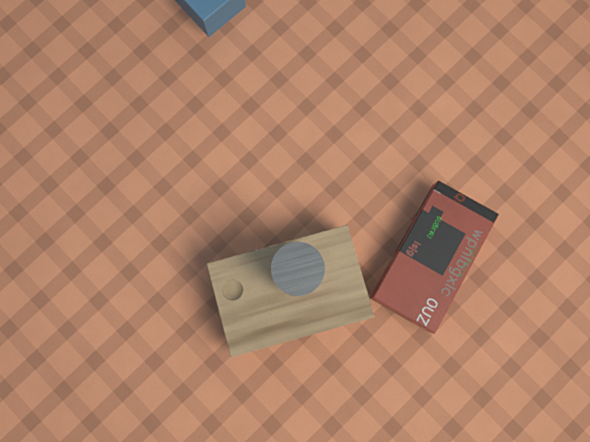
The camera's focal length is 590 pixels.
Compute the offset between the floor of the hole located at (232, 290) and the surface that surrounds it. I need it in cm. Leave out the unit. 0.4
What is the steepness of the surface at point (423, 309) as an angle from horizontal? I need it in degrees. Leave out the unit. 0
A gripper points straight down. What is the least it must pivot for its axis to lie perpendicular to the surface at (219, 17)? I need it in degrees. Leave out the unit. 90
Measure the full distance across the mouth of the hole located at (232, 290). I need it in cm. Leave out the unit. 1.5
